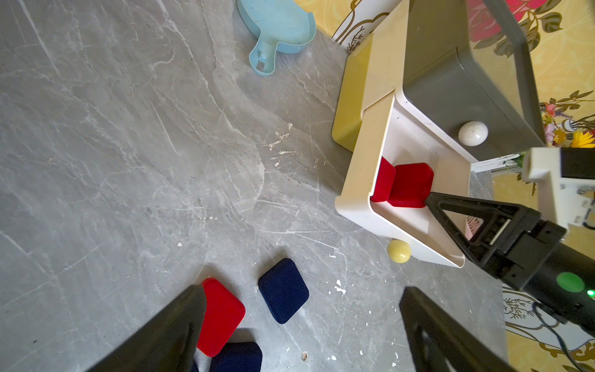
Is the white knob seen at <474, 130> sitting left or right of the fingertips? Right, as far as I can tell.
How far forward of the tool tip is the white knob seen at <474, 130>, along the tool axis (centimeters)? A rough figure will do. 19 centimeters ahead.
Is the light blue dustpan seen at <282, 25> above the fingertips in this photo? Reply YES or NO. YES.
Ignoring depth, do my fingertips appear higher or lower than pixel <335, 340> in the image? In the image, the fingertips appear higher than pixel <335, 340>.
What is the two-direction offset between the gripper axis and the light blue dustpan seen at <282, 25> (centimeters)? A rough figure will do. It's 3 centimeters left and 15 centimeters up in the gripper's frame.
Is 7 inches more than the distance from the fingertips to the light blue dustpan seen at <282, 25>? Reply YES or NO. NO
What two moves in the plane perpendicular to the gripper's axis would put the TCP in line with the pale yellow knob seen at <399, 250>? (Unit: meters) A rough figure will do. To center the pale yellow knob seen at <399, 250> on the tool axis, the gripper moves 0.13 meters right and 0.11 meters down.
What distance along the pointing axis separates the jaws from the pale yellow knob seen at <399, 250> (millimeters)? I'd say 137 millimeters.
